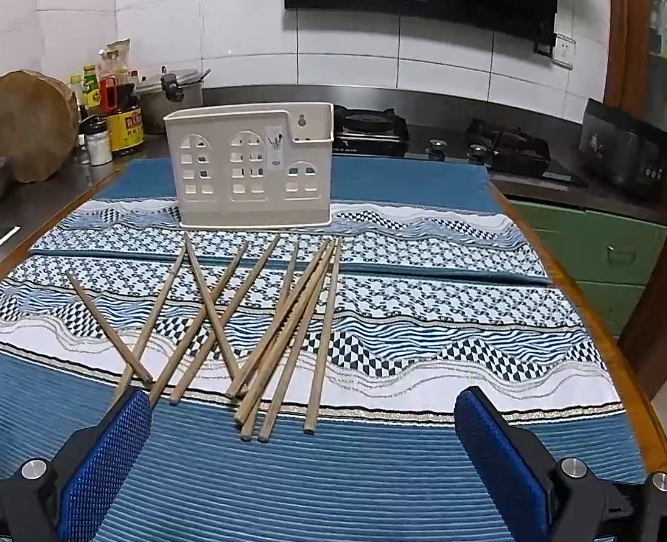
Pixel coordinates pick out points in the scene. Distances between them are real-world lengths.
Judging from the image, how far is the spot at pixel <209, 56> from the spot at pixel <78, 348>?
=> 1149 mm
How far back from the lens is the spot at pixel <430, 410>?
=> 245 mm
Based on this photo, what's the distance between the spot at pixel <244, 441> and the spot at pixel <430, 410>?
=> 129 mm
